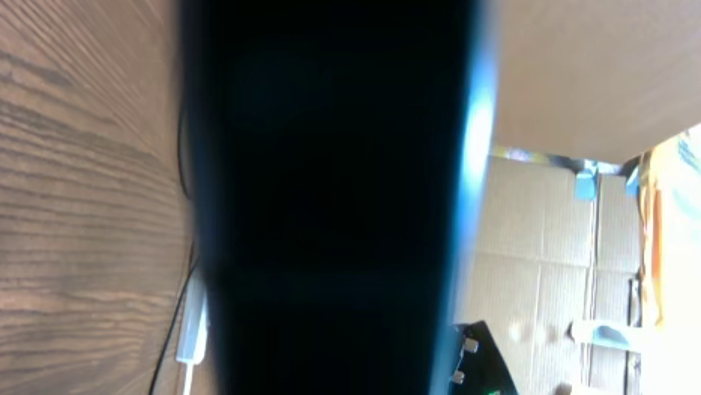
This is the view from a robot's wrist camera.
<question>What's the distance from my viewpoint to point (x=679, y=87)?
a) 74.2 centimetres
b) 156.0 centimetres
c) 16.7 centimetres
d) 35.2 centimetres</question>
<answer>a)</answer>
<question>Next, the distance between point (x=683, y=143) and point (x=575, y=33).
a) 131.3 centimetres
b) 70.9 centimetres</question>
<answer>b)</answer>
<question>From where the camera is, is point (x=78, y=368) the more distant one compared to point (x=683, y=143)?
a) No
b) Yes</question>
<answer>a)</answer>
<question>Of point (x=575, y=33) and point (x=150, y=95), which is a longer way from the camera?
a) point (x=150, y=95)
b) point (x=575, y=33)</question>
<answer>b)</answer>
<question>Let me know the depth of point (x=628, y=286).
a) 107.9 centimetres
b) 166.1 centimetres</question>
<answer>a)</answer>
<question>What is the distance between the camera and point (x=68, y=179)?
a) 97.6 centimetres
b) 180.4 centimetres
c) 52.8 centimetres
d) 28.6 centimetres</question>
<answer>d)</answer>
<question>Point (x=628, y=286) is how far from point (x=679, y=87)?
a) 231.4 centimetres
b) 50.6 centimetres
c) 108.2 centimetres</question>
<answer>b)</answer>
